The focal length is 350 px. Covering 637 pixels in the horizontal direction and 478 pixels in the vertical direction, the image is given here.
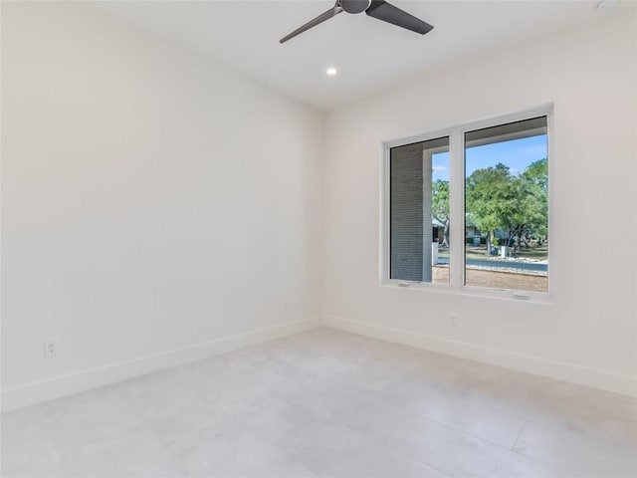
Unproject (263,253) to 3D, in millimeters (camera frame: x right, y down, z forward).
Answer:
(-623, 163, 3900)

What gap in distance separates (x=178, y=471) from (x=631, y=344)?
316 cm

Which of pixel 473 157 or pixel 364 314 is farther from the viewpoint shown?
pixel 364 314

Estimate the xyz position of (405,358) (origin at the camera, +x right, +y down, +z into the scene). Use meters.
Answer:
(0.84, 1.15, 3.33)

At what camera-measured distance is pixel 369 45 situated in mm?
3086

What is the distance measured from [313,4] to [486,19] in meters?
1.36

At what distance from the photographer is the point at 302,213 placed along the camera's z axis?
4359 millimetres

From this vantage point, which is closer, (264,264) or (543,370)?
(543,370)

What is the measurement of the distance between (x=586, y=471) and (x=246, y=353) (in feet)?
8.87

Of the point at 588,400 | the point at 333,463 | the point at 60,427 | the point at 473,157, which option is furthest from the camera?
the point at 473,157

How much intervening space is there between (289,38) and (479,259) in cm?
262

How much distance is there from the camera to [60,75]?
252 centimetres

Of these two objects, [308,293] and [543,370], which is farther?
[308,293]

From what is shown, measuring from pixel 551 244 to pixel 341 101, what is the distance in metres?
2.79

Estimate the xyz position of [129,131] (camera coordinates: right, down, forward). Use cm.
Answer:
(-157, -89, 287)

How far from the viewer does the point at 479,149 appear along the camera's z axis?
3457mm

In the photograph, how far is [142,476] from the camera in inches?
65.1

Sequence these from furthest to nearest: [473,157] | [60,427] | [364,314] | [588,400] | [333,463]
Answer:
[364,314]
[473,157]
[588,400]
[60,427]
[333,463]

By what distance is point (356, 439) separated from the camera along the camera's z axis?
198cm

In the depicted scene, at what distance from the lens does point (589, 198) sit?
2740mm

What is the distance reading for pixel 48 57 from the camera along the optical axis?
8.10 ft

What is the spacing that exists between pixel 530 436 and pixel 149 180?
3.30 m

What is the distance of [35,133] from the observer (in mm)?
2420
